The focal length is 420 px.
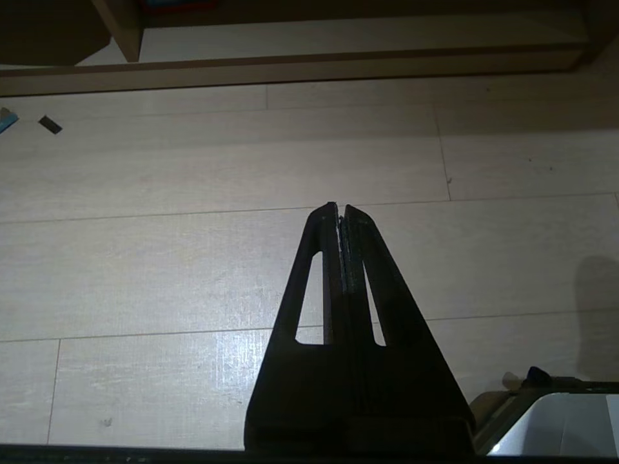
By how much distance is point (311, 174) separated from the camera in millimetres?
726

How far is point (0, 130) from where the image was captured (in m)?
0.74

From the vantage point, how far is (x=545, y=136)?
751 millimetres

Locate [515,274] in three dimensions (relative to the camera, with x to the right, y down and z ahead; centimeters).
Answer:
(33.1, 6.8, 67.7)

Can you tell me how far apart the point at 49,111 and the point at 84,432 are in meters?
0.56

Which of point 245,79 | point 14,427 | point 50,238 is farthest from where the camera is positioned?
point 245,79

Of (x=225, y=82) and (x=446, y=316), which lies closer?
(x=446, y=316)

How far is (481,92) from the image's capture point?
2.550ft

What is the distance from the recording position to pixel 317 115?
0.76 m

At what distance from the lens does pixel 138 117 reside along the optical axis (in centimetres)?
75.6

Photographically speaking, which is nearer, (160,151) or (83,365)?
(83,365)

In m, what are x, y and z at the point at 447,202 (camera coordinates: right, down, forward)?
(0.232, -0.051, 0.713)

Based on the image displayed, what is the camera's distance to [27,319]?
64.7 centimetres

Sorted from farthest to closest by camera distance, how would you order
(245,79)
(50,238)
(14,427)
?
1. (245,79)
2. (50,238)
3. (14,427)

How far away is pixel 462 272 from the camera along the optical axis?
677 millimetres

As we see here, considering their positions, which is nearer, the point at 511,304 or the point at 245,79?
the point at 511,304

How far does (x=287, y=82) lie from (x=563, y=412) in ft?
2.15

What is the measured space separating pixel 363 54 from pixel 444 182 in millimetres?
258

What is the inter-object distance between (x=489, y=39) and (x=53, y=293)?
0.84 metres

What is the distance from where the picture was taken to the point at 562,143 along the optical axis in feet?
2.45

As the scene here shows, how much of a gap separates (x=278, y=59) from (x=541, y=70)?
488 mm

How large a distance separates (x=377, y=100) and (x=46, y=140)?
0.60 m

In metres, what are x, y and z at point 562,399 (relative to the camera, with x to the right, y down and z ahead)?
(0.234, 0.156, 0.388)
